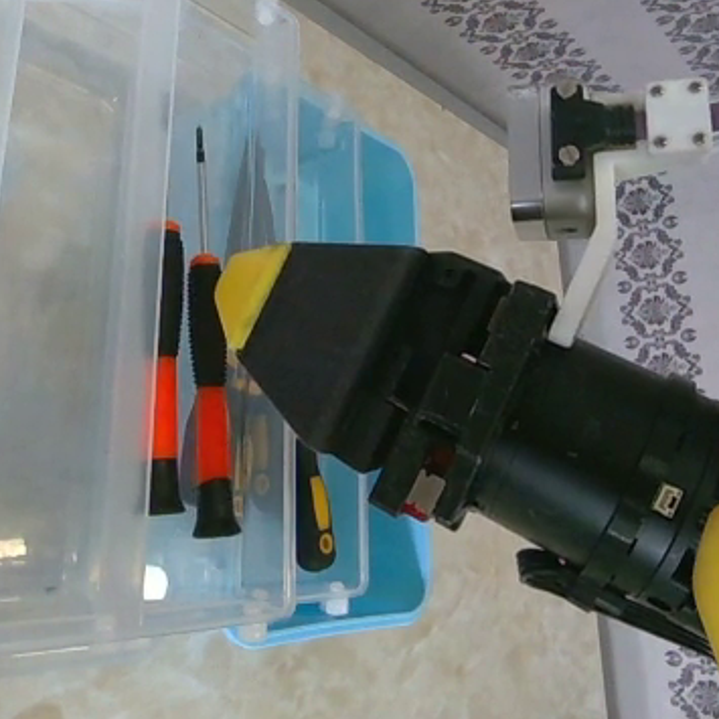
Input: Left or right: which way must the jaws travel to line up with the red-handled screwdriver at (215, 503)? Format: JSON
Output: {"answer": "left"}
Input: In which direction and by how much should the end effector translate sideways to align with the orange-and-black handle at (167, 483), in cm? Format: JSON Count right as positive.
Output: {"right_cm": -4.0}
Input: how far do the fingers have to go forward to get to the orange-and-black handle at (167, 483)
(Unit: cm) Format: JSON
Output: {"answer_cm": 11.7}
